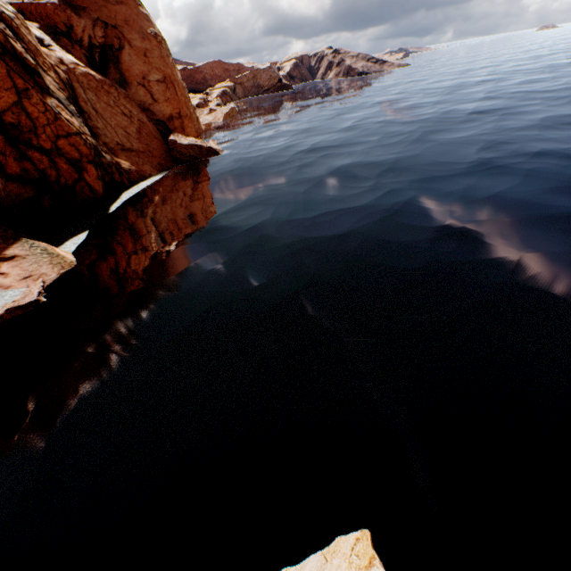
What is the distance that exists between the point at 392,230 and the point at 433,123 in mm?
24570

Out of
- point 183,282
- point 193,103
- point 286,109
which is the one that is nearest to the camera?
point 183,282

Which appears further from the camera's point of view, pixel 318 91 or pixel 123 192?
pixel 318 91

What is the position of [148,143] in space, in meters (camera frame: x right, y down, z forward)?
(-14.47, -15.04, 30.17)

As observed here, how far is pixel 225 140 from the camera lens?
1569 inches

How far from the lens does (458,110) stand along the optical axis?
112 feet

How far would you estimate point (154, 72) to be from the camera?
116ft

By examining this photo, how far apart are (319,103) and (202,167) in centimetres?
4131

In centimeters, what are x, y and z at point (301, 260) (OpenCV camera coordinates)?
(71, -112, 1307)

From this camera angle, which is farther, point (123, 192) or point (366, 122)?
point (366, 122)

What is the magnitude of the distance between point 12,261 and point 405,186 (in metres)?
22.7

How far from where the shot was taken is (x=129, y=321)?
11359 mm

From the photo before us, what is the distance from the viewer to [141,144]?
29.5 m

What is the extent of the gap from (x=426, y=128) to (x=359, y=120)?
35.0ft

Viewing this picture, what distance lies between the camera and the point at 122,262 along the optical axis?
15398 mm

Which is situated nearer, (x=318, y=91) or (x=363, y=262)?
(x=363, y=262)

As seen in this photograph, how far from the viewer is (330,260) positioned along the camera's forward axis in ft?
41.8

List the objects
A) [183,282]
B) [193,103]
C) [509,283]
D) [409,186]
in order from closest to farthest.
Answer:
[509,283], [183,282], [409,186], [193,103]

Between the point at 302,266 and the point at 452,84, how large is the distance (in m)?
61.9

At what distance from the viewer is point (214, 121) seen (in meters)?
57.6

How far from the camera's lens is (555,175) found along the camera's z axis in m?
16.5

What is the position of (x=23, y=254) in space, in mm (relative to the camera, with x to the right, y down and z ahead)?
(-14052, -1652, 15320)

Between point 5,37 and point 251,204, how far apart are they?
19.4m
